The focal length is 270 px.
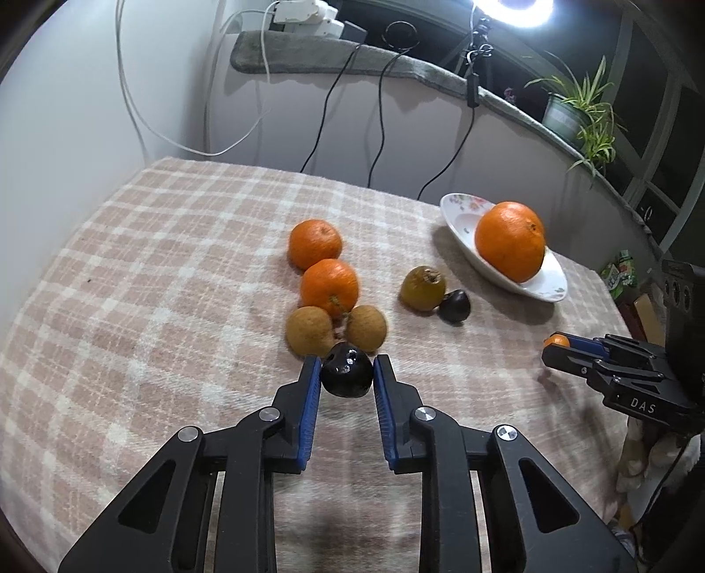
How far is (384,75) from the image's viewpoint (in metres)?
0.33

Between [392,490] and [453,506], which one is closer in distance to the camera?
[453,506]

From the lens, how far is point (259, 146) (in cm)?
43.7

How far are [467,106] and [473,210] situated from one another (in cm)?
24.1

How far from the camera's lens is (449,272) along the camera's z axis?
9.53 inches

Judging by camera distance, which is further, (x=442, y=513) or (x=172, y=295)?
(x=172, y=295)

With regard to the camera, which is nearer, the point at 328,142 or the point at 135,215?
the point at 135,215

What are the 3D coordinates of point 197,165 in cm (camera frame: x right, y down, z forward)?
(-18.8, -16.1, 27.6)

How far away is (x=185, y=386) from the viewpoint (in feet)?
0.38

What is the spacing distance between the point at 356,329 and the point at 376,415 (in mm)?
50

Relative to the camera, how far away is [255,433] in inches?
2.70

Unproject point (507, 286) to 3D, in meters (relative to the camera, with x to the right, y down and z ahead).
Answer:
(0.147, -0.006, 0.216)

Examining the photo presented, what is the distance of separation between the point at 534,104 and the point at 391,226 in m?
1.25

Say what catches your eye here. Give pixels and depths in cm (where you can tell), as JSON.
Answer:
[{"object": "greenish-brown fruit", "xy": [422, 288], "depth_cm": 18.4}, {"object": "ring light", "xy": [522, 14]}, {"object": "potted plant", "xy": [573, 110]}, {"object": "table cloth", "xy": [154, 264], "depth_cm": 16.4}, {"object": "small glossy dark fruit", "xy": [346, 373], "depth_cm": 10.8}, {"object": "grey padded ledge", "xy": [308, 55]}]

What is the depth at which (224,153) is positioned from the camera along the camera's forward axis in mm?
439

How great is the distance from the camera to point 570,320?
249mm

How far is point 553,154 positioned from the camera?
0.40 m

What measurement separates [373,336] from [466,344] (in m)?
0.08
